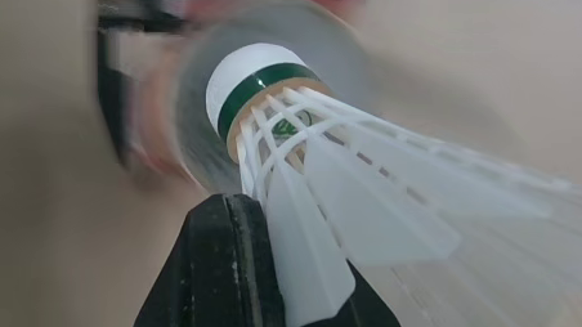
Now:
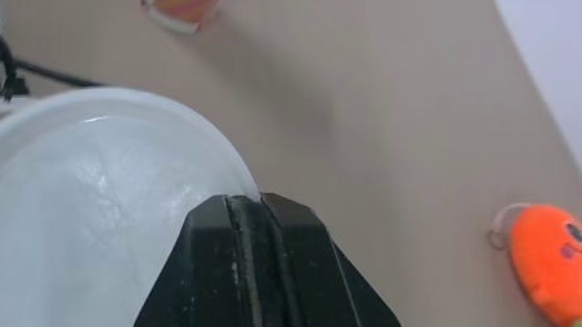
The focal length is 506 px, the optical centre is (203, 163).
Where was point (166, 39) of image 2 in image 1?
hidden
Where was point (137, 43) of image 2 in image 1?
hidden
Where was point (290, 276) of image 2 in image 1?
on the gripper
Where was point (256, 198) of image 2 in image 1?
on the gripper
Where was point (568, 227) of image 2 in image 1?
out of view
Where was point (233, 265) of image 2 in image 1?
on the gripper
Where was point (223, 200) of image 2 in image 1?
on the gripper
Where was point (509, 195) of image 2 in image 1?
out of view
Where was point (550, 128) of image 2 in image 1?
out of view
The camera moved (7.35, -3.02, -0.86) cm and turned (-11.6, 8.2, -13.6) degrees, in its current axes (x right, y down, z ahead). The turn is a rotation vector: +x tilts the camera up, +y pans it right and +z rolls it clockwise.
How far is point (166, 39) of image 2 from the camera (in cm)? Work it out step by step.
Match in image 1: hidden, so can't triangulate
Depth: about 37.9 cm
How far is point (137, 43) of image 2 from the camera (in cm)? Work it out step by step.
Match in image 1: hidden, so can't triangulate
Depth: about 36.5 cm
